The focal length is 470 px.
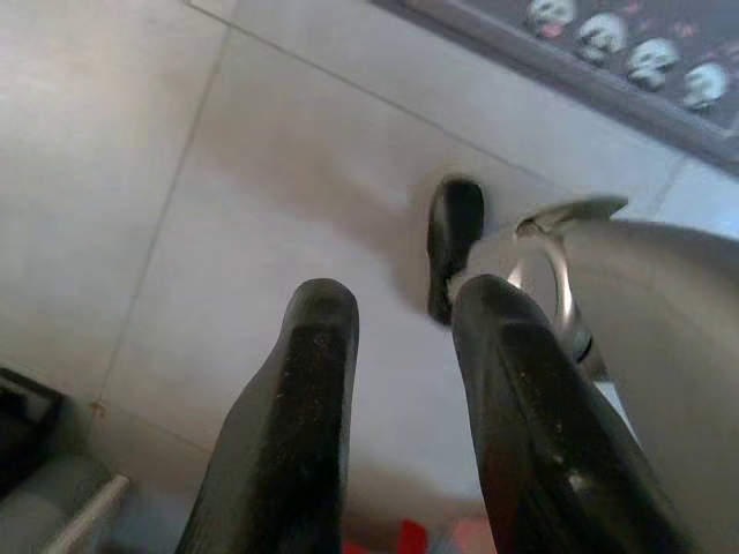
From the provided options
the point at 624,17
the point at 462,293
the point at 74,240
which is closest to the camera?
the point at 462,293

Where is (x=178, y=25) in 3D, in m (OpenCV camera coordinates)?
(-0.234, -0.299, 0.550)

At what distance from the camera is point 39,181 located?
60.5cm

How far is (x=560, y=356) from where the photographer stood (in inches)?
2.78

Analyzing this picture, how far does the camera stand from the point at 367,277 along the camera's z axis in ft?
2.056

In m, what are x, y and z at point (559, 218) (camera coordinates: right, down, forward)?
(0.106, -0.033, 0.265)

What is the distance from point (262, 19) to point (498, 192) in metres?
0.354

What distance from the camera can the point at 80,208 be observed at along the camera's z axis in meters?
0.614

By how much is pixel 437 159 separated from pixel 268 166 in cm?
21.5

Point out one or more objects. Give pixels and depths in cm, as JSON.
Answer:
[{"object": "pale tiled floor", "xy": [151, 163], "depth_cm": 59.6}]

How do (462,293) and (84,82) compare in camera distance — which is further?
(84,82)

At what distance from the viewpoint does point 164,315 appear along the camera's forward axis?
64.6 centimetres

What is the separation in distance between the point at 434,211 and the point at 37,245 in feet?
1.766

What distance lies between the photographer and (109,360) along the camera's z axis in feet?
2.185

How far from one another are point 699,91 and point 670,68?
0.144ft

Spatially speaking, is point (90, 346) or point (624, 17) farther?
point (90, 346)

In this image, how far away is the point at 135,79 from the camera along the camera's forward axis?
0.567 metres

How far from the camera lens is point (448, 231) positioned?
1.856ft
